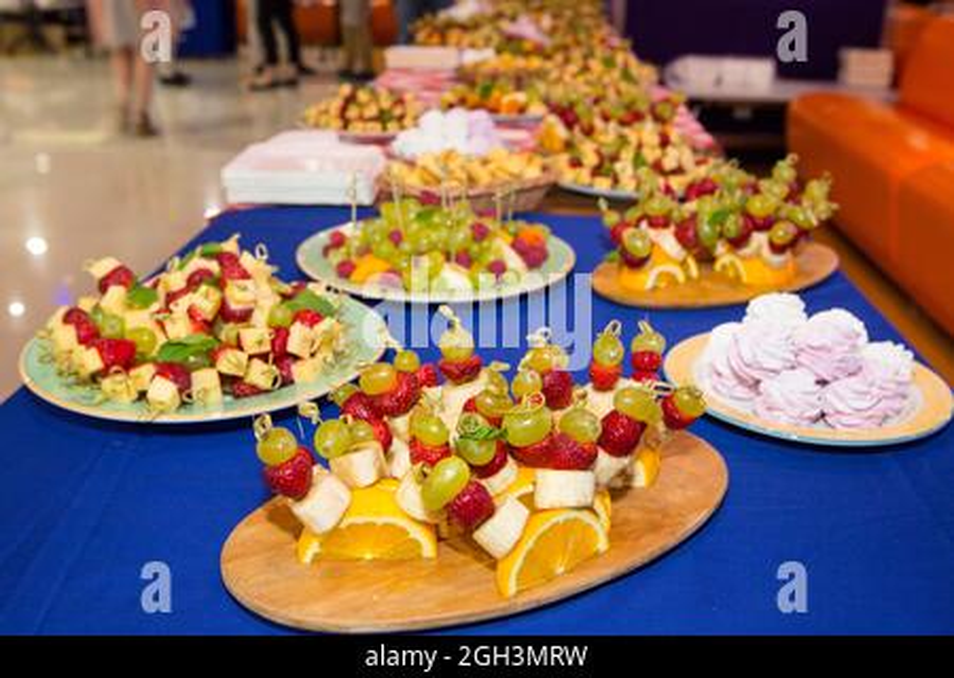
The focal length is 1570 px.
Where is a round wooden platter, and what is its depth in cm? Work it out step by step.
Location: (458, 560)
Edges: (238, 598), (717, 505)
Size in the image = sqrt((717 - 238)^2 + (598 - 505)^2) = 488 px
Actual size: about 29.4 cm
Depth = focal length * actual size / size in the image = 1570 * 29.4 / 488 = 94.6 cm
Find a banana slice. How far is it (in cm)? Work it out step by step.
Location: (323, 503)
Edges: (310, 528), (333, 475)
Size in the image = sqrt((333 - 310)^2 + (528 - 475)^2) = 58 px
Actual size: about 3.5 cm
Depth = focal length * actual size / size in the image = 1570 * 3.5 / 58 = 94.7 cm
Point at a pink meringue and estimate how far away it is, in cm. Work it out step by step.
Location: (723, 367)
Edges: (717, 327), (732, 399)
Size in the image = sqrt((732 - 717)^2 + (399 - 327)^2) = 74 px
Actual size: about 5.5 cm
Depth = focal length * actual size / size in the image = 1570 * 5.5 / 74 = 116.7 cm
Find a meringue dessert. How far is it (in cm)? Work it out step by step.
Location: (806, 367)
Edges: (707, 346), (910, 388)
Size in the image = sqrt((910 - 707)^2 + (388 - 346)^2) = 207 px
Actual size: about 14.8 cm
Depth = focal length * actual size / size in the image = 1570 * 14.8 / 207 = 112.3 cm
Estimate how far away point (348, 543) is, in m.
0.958
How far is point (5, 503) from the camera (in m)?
1.034
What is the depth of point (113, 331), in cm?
115.6
